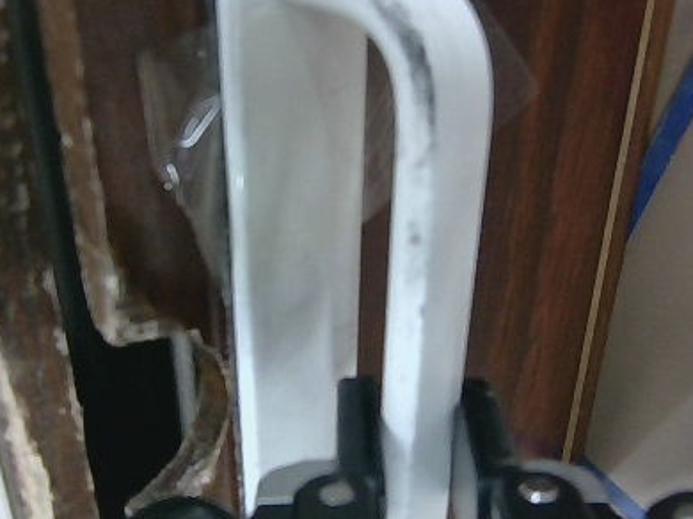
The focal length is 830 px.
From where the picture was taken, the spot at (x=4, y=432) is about 5.5 inches away.
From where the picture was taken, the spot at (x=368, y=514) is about 4.2 inches away.
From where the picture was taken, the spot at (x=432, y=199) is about 4.4 inches away.
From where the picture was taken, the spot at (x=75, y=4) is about 4.1 inches away.
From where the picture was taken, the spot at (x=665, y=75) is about 9.8 inches away.
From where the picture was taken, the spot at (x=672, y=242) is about 10.6 inches away.
